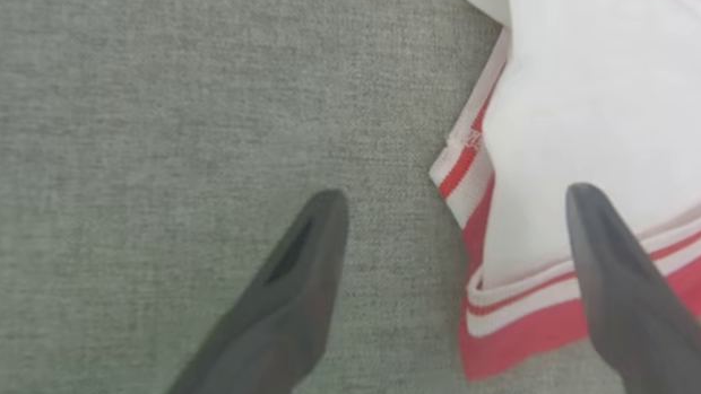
From the lens, point (x=233, y=198) is about 0.147 m away.
Relative to the camera, the white sleeve at (x=656, y=101) sits at a depth of 0.127 m.
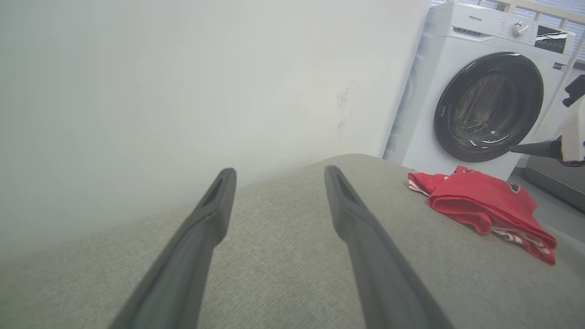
From the lens, the white washing machine at (x=485, y=87) is about 0.958 m away.
Relative to the camera, the garment at (x=485, y=206) sits at a depth of 0.298 m.
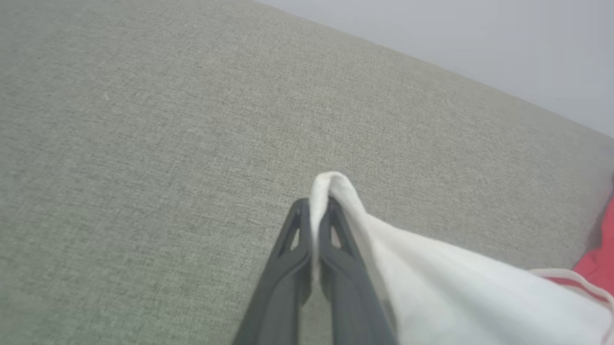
From the lens, point (x=437, y=200) is about 0.210 m away.
Relative to the camera, point (x=403, y=18) sits at a depth of 0.524 m.
